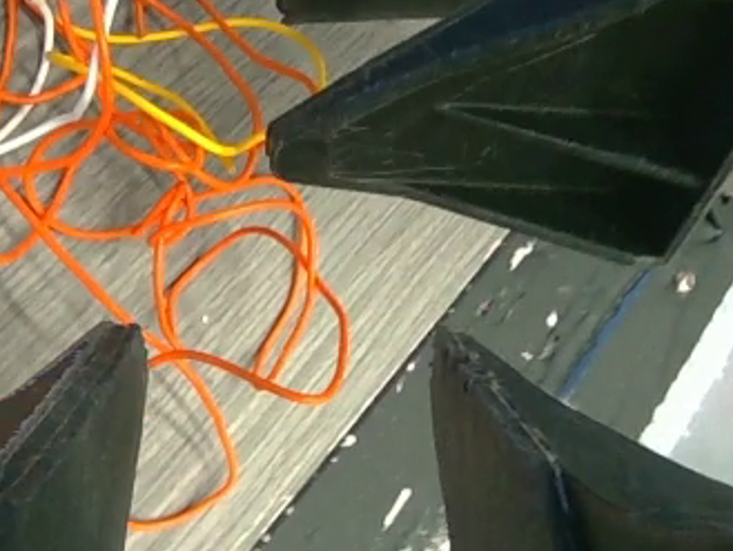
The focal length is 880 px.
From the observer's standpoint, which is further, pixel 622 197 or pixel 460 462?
pixel 622 197

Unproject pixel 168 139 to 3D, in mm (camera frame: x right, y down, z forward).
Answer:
(-49, -34, 212)

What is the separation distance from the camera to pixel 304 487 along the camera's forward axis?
24.8cm

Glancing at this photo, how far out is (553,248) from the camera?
0.311 m

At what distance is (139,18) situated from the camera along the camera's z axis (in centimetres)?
20.6

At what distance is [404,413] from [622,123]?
13.7 centimetres

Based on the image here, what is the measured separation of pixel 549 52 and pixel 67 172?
0.114m

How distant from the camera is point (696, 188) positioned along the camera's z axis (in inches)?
6.17

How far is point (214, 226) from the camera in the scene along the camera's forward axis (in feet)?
0.739

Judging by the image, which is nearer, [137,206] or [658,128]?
[658,128]

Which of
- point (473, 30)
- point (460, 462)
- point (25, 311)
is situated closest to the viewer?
point (460, 462)

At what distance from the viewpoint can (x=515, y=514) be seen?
0.095 meters

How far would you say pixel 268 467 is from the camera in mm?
239

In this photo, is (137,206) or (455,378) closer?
(455,378)

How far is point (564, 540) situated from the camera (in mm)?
79

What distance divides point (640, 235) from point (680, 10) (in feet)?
0.157

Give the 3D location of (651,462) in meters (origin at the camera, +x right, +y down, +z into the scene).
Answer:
(0.028, 0.019, 0.090)

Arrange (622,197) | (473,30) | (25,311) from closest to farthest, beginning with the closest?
(473,30)
(622,197)
(25,311)

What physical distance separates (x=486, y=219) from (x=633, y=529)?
0.115m

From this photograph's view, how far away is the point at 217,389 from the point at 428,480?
84 millimetres

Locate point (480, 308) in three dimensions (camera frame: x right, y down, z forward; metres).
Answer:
(0.037, 0.011, 0.289)

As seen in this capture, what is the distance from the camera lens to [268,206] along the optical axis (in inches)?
9.16

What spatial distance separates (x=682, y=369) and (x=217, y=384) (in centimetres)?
21.2
